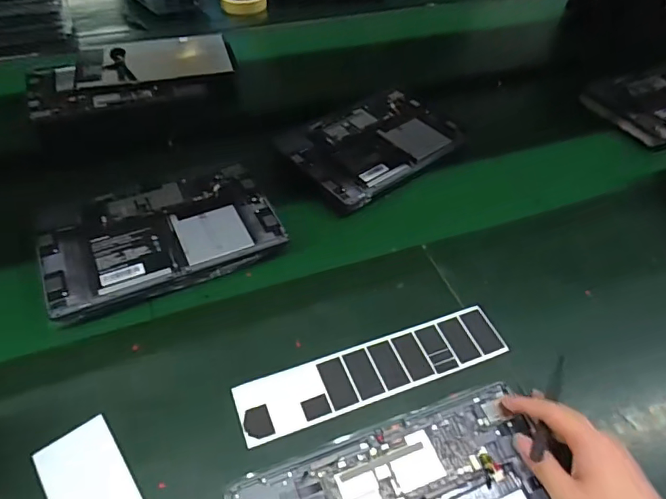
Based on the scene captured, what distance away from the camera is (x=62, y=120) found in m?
0.692

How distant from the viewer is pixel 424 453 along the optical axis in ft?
1.326

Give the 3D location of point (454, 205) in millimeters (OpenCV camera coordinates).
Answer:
(161, -58, 660)

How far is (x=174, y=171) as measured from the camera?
0.637 meters

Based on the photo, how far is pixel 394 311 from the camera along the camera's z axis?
0.523 m

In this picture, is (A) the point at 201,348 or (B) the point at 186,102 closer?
(A) the point at 201,348

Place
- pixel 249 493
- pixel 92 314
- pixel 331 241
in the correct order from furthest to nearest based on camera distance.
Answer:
pixel 331 241, pixel 92 314, pixel 249 493

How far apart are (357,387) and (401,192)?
0.284 metres

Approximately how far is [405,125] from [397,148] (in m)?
0.056

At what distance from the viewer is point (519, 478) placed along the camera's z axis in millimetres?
400

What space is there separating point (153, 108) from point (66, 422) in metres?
0.466

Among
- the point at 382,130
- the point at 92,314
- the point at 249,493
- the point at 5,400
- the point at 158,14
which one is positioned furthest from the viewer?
the point at 158,14

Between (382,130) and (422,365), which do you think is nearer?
(422,365)

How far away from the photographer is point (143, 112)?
0.718 m

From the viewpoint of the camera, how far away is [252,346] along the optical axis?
483 millimetres

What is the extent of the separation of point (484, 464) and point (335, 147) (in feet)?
1.410

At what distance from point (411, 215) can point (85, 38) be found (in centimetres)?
73.1

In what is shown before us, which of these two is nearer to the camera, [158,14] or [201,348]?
[201,348]

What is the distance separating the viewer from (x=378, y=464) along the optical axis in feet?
1.298

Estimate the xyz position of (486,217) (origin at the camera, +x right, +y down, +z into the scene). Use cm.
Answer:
(20.8, -4.3, 67.4)

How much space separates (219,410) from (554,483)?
0.917ft

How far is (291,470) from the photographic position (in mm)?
390

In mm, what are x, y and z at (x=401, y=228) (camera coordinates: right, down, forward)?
(87, -27, 638)
